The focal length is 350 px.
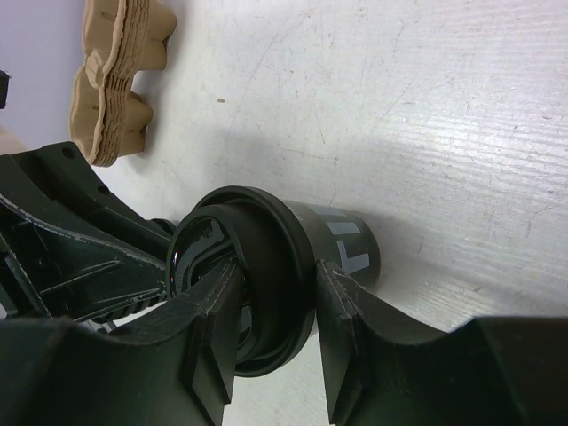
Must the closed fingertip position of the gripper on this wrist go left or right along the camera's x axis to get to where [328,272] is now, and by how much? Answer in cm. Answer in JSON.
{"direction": "right", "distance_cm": 2.0}

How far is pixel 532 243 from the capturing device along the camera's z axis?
0.527 ft

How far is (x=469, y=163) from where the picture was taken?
0.179m

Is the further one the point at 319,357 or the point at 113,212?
the point at 319,357

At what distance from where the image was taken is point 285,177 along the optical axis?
0.890ft

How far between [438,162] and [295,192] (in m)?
0.107

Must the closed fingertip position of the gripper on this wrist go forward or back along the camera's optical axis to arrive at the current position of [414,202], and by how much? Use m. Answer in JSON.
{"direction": "forward", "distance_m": 0.051}

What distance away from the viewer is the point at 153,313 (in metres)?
0.086

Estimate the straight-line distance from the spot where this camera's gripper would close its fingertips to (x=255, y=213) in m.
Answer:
0.020

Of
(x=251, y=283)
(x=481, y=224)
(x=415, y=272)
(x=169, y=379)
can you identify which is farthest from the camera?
(x=415, y=272)

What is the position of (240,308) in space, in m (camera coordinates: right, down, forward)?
(-0.016, 0.037, 0.133)

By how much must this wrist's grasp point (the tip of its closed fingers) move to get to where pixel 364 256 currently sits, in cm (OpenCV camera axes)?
(5.0, 0.7, 4.9)

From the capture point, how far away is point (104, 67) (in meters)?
0.356

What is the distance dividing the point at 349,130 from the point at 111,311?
18.2 cm

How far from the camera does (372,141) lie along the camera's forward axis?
218 mm

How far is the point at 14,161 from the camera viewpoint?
192 mm

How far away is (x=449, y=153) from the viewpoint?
186 mm

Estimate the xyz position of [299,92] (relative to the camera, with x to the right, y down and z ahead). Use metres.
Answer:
(0.013, -0.089, 0.260)

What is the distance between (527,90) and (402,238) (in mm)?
96

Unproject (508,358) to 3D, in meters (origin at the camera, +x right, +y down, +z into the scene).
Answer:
(0.020, 0.013, 0.031)

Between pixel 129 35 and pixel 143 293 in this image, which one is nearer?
pixel 143 293

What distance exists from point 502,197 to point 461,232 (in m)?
0.026

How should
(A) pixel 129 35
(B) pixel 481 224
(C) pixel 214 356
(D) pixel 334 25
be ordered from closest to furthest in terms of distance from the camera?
(C) pixel 214 356
(B) pixel 481 224
(D) pixel 334 25
(A) pixel 129 35

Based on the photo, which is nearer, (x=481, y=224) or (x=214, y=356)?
(x=214, y=356)

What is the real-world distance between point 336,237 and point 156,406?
133 mm

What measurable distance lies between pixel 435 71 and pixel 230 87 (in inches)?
7.35

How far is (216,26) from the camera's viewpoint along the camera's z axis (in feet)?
1.083
